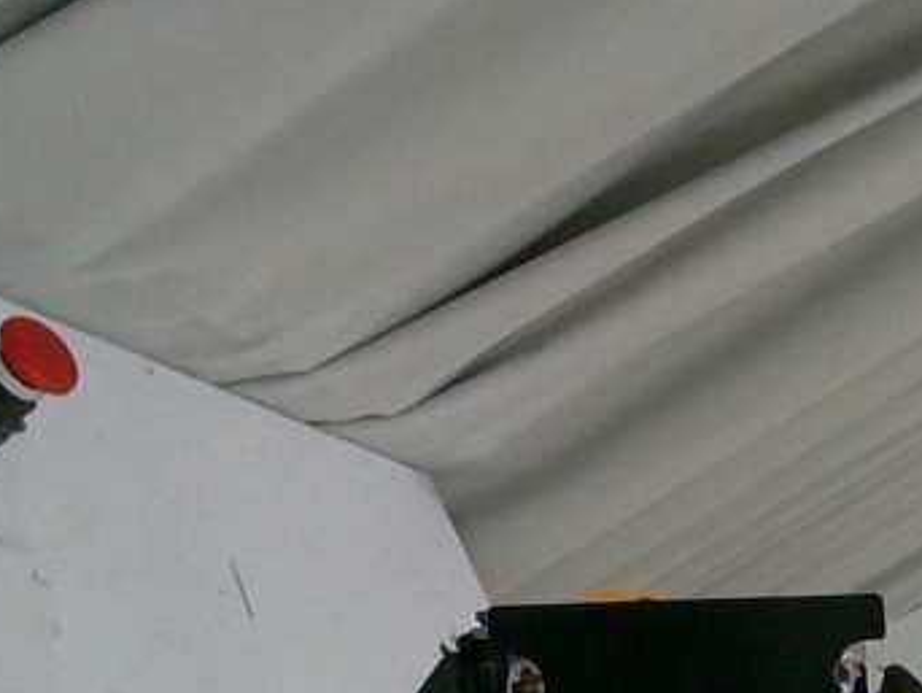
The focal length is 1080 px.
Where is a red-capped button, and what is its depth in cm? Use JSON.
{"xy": [33, 351], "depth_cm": 44.7}
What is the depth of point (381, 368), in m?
0.78
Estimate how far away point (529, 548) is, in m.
1.02
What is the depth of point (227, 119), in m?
0.50
